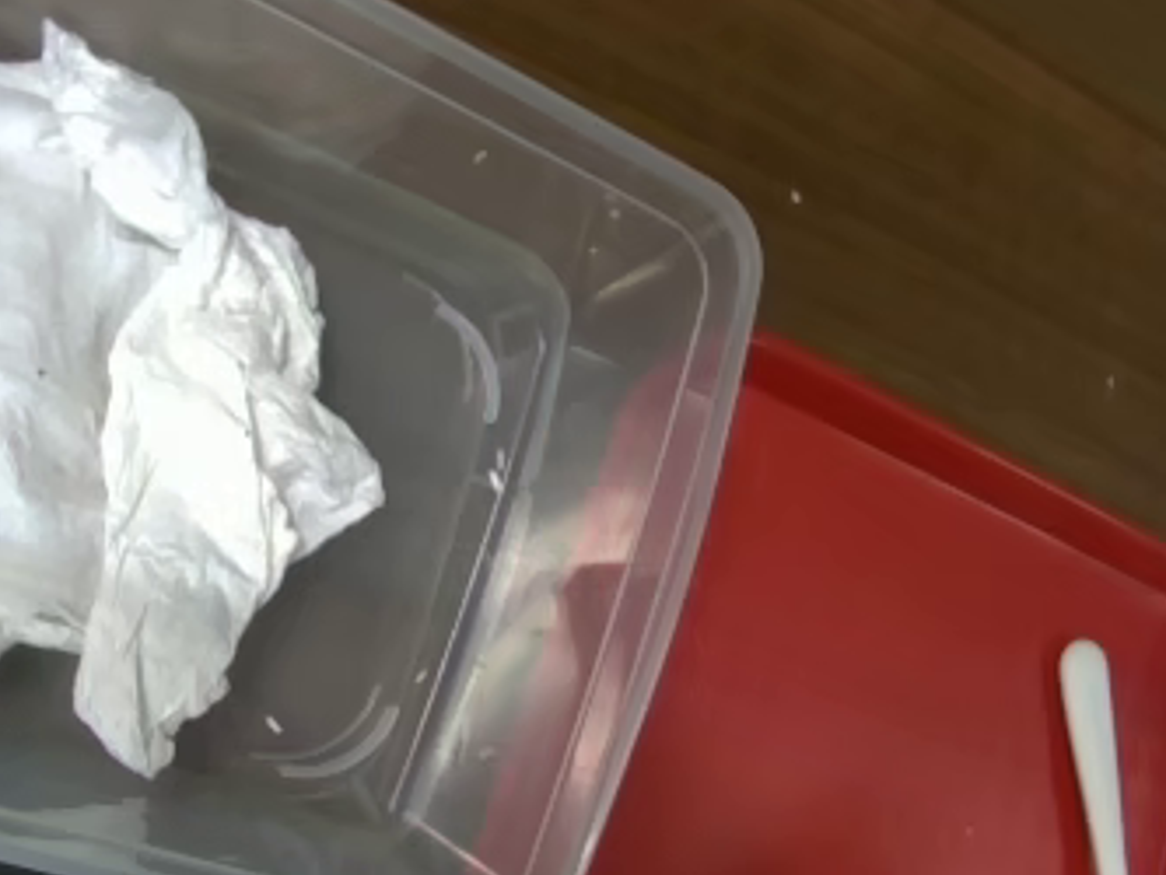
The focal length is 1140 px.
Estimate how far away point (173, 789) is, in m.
0.305
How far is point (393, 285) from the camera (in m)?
0.337
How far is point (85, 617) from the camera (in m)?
0.278
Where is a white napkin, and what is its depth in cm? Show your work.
Position in the image: (124, 467)
Endpoints: (47, 25), (164, 765)
Span in pixels = √((164 − 47)² + (765 − 25)²) = 749 px
True span ≈ 18.3 cm
Distance from the camera = focal length × true span ÷ span in pixels = 1140 × 18.3 ÷ 749 = 27.9 cm
